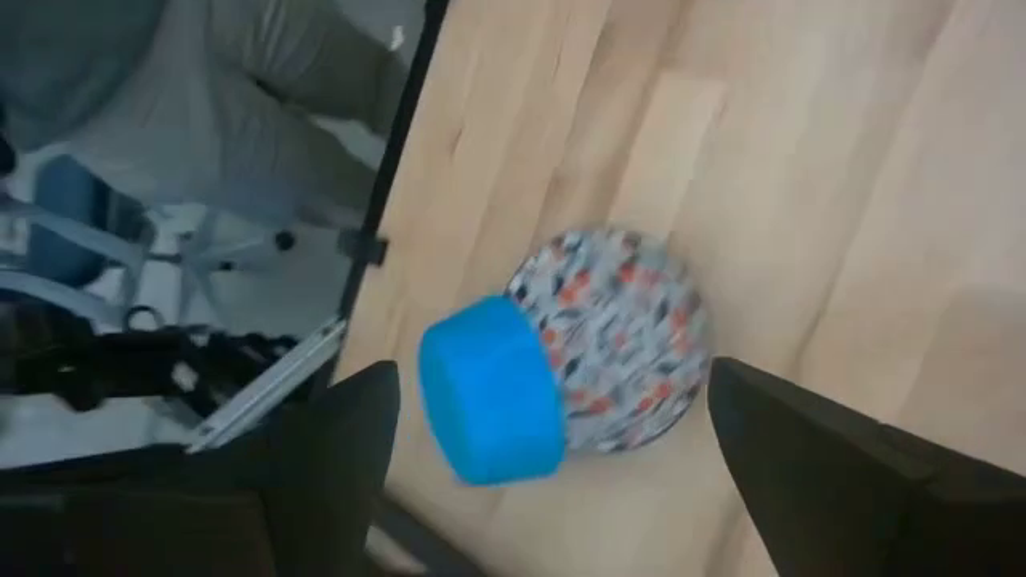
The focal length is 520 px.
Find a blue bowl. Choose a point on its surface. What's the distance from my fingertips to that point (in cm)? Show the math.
Where the fingertips would meet: at (558, 380), depth ≈ 10.9 cm
Blue bowl: at (491, 411), depth ≈ 27.0 cm
Ahead = object depth - fingertip depth = 27.0 - 10.9 = 16.1 cm
Right of the fingertips ≈ -1.9 cm
Down from the fingertips ≈ 4.4 cm
Distance = sqrt(ahead^2 + right^2 + down^2) = sqrt(16.1^2 + (-1.9)^2 + 4.4^2) = 16.8 cm
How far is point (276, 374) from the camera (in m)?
0.433
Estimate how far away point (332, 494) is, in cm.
7.5
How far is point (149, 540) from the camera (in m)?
0.042
